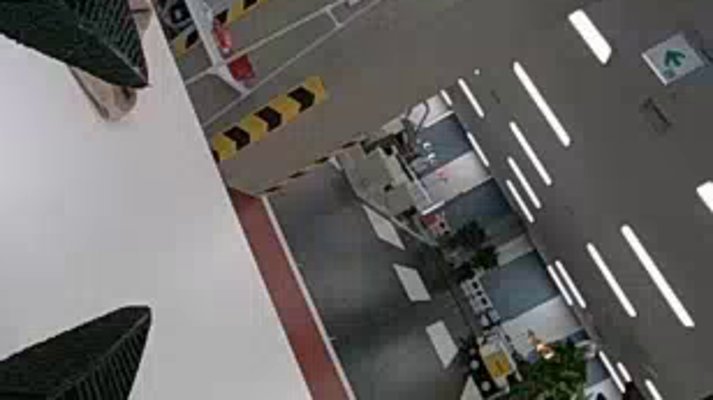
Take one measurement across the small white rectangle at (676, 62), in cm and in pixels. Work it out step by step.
Physical span ≈ 22.3 cm
Edges: (666, 40), (683, 75)
Span in the image = √((683 − 666)² + (75 − 40)²) = 39 px
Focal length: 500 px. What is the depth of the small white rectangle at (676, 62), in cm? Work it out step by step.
Distance = focal length × physical span / span in the image = 500 × 22.3 / 39 = 285.9 cm
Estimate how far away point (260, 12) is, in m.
2.58
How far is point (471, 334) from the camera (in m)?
10.70
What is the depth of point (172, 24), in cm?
276.2
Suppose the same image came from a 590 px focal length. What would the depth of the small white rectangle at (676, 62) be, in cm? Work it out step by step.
Distance = focal length × physical span / span in the image = 590 × 22.3 / 39 = 337.4 cm
